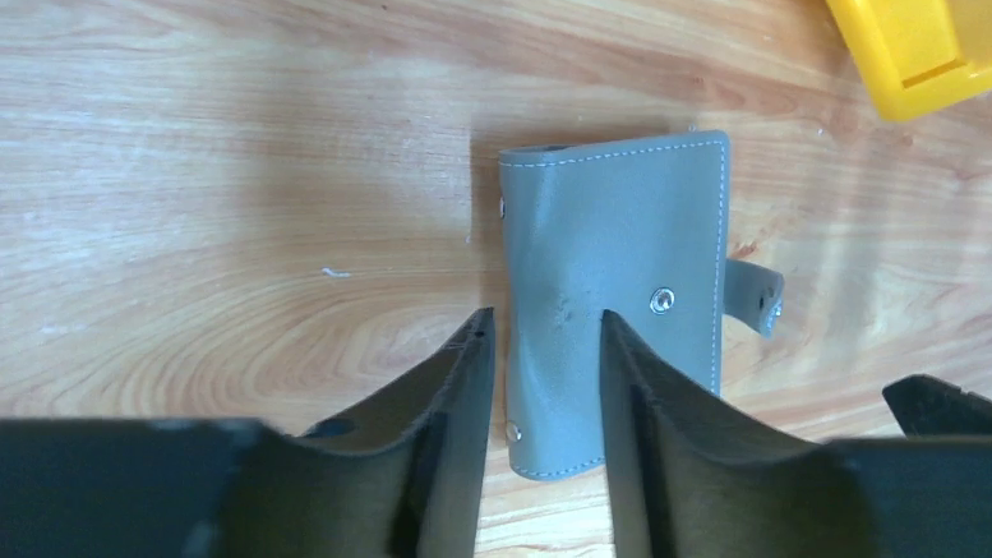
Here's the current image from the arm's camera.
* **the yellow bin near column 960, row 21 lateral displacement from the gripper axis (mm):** right: 145
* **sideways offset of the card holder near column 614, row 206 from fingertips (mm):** right: 20
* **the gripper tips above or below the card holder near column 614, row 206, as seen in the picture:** below
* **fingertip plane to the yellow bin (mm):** 105
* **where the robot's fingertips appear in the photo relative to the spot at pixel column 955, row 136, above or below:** below
